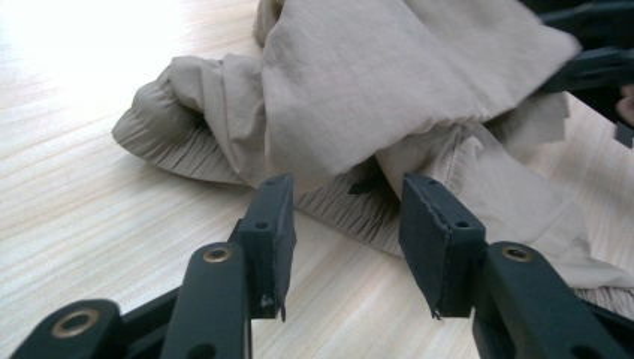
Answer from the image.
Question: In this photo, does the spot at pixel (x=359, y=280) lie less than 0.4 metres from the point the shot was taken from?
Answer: yes

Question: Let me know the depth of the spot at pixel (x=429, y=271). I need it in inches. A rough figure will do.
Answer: 3 inches

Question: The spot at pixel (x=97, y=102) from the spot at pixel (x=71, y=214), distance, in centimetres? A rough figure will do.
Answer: 8 centimetres

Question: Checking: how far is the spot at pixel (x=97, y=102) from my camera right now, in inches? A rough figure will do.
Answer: 8 inches

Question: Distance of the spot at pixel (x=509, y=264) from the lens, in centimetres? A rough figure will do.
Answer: 7 centimetres

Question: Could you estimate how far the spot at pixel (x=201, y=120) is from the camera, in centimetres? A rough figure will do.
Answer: 20 centimetres

